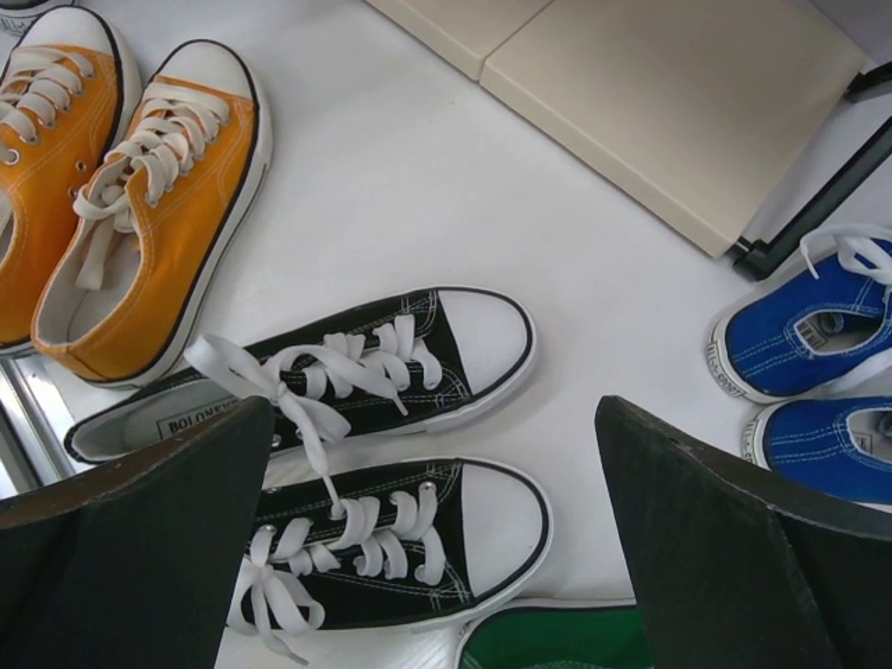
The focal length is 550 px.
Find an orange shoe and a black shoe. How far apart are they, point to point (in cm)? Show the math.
Orange shoe: pixel (162, 208), depth ~ 31.1 cm
Black shoe: pixel (460, 344), depth ~ 31.6 cm
Offset in the image plane ~ 18.9 cm
Depth offset = 31.6 - 31.1 = 0.5 cm
Distance = sqrt(offset in the image plane**2 + depth offset**2) = sqrt(18.9**2 + 0.5**2) = 18.9 cm
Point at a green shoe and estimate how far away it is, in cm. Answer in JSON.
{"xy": [534, 633], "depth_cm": 27.6}
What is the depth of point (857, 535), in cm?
6.1
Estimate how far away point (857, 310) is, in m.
0.337
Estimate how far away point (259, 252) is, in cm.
37.0
